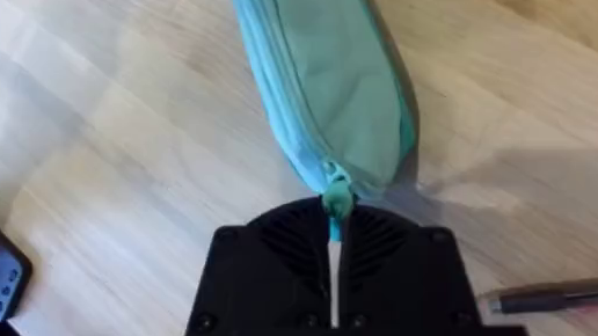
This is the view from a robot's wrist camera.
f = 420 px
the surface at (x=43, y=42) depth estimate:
40.9 centimeters
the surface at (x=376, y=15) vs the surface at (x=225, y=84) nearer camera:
The surface at (x=376, y=15)
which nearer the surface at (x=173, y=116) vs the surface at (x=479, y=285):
The surface at (x=479, y=285)
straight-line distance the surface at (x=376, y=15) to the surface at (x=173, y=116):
17.7 centimeters
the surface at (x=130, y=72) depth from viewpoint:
36.7 centimeters
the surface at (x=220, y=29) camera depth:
32.9 centimeters
